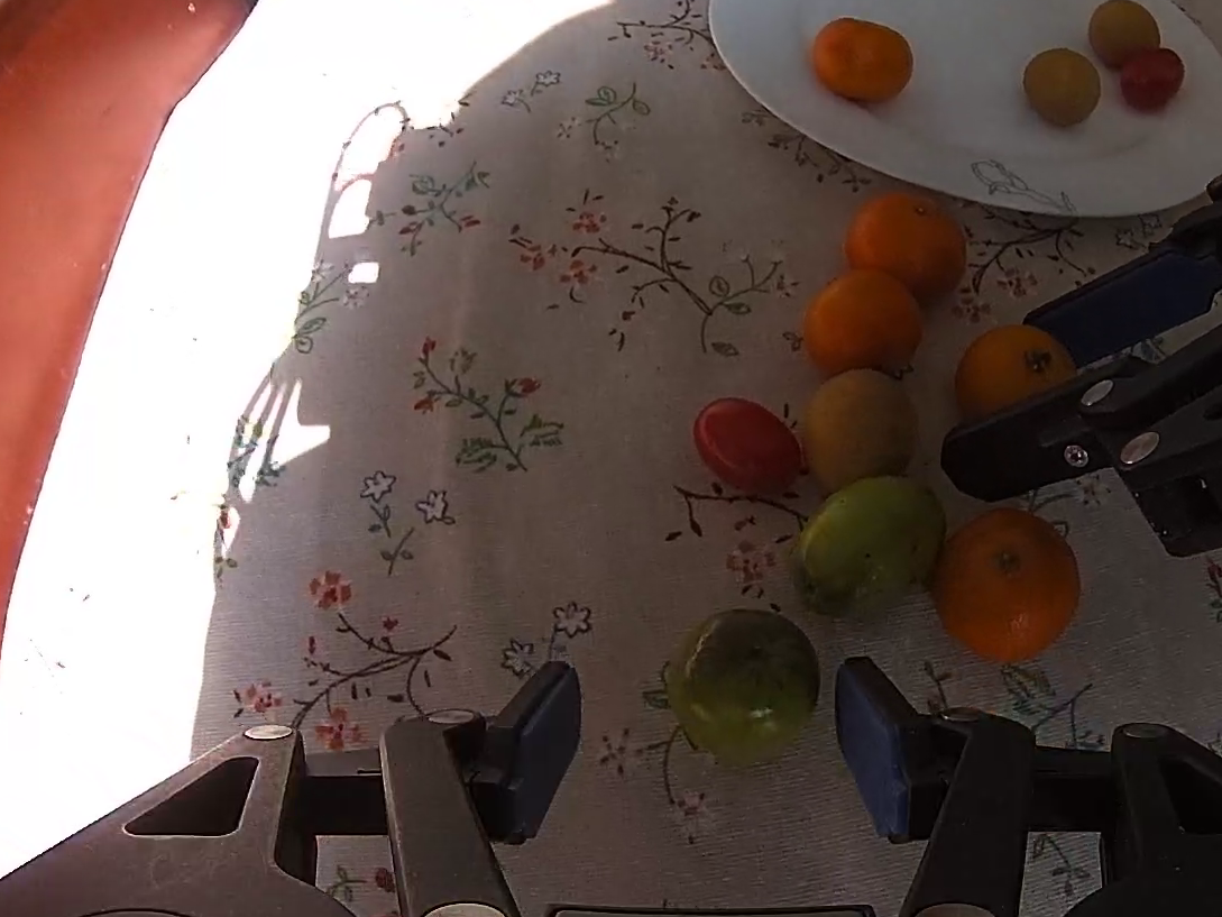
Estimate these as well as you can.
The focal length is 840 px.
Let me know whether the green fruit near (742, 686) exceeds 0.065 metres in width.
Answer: no
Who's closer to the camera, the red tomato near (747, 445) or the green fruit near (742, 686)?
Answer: the green fruit
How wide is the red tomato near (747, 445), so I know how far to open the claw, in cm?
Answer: roughly 2.7 centimetres
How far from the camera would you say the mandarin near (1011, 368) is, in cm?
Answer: roughly 18.4 centimetres
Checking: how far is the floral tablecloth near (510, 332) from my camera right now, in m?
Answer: roughly 0.225 metres
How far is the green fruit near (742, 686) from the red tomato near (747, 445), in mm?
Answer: roughly 62 millimetres
